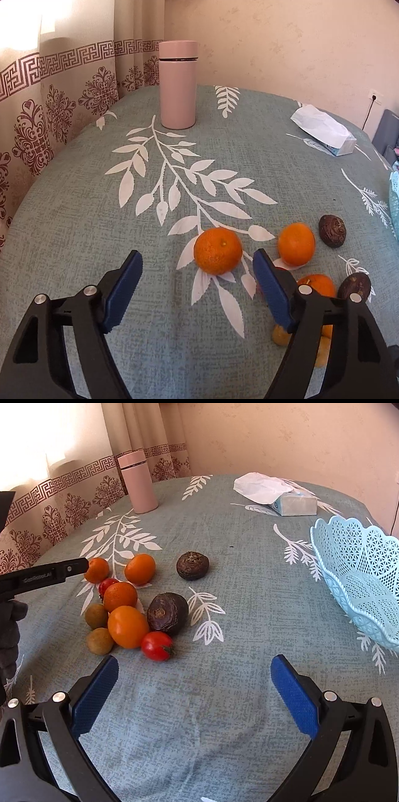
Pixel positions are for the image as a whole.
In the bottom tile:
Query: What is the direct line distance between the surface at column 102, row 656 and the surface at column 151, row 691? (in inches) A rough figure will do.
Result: About 3 inches.
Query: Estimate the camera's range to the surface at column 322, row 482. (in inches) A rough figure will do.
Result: About 31 inches.
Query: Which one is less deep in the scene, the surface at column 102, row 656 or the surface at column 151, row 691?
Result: The surface at column 151, row 691.
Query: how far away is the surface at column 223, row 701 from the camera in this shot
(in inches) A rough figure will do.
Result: About 5 inches.
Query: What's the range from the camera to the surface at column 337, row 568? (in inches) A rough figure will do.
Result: About 8 inches.
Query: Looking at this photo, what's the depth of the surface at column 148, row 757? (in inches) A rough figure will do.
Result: About 4 inches.
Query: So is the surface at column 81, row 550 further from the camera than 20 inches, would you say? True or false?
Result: False.
